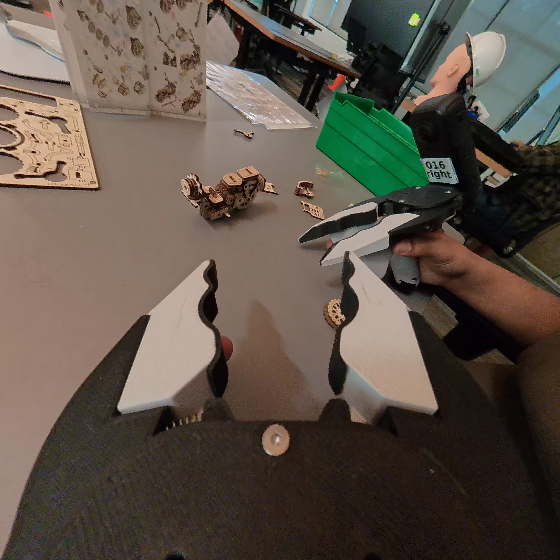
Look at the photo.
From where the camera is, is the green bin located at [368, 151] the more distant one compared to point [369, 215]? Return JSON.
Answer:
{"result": true}
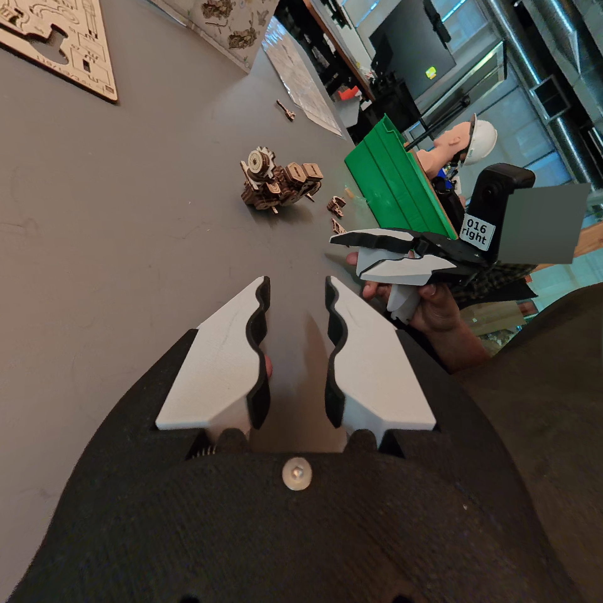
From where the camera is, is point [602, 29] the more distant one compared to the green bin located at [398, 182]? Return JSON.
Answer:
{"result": true}
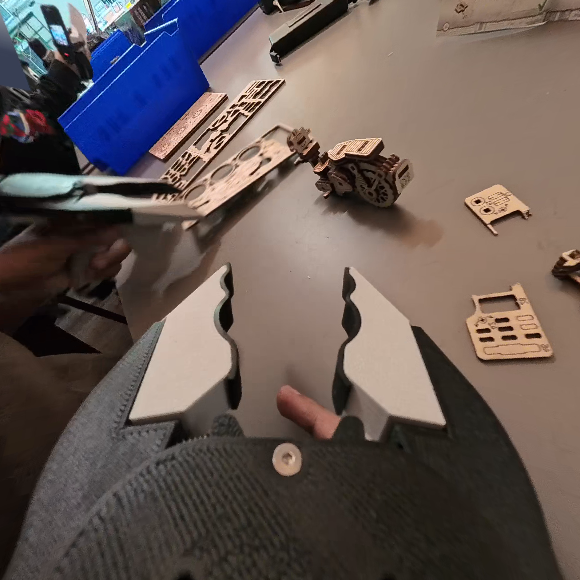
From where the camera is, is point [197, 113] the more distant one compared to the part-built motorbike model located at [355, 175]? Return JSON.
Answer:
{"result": true}
